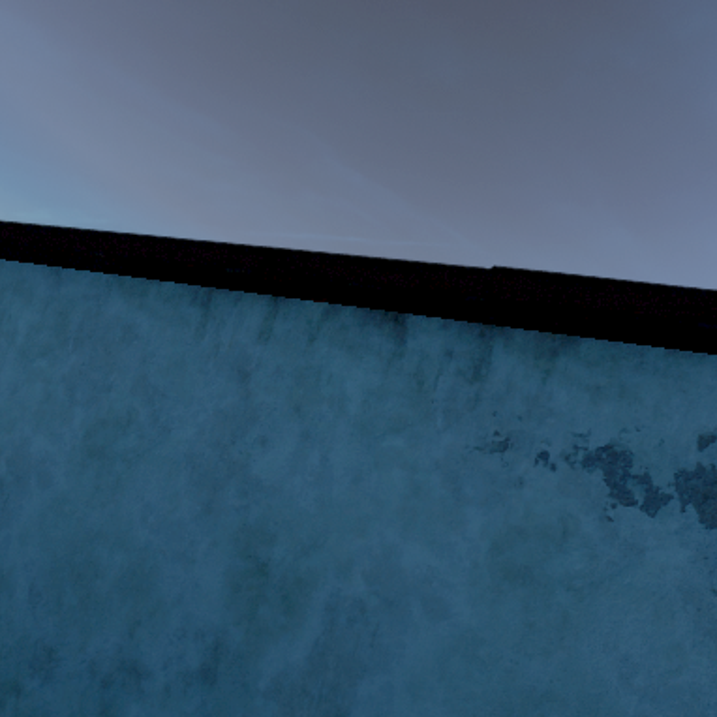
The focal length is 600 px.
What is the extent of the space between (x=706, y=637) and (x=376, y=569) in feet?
4.53

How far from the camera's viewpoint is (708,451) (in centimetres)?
252

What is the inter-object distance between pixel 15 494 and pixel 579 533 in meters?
3.28

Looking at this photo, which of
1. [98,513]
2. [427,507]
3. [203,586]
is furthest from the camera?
[98,513]

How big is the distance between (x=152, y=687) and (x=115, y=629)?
384mm

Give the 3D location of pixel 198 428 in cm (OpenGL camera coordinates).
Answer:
(-91, -41, -339)

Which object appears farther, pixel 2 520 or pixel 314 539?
pixel 2 520

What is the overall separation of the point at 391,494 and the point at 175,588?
1283 millimetres

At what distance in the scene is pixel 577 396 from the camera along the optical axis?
2.76 m

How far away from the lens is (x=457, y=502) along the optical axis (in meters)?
2.79

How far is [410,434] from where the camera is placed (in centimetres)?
297

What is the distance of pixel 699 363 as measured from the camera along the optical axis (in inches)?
104

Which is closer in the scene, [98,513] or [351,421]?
[351,421]

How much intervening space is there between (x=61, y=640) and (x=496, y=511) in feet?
8.23

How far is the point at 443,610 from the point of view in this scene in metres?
2.66

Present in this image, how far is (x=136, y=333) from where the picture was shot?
3.76m

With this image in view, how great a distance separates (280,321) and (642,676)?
2.42m

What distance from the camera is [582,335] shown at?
281cm

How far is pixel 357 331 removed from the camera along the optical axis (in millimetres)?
3245

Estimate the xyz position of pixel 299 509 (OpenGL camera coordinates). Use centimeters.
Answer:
(-30, -78, -304)

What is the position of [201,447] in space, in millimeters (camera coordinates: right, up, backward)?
(-879, -511, -3344)

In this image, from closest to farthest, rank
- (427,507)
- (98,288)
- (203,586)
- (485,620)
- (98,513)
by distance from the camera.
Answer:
(485,620)
(427,507)
(203,586)
(98,513)
(98,288)
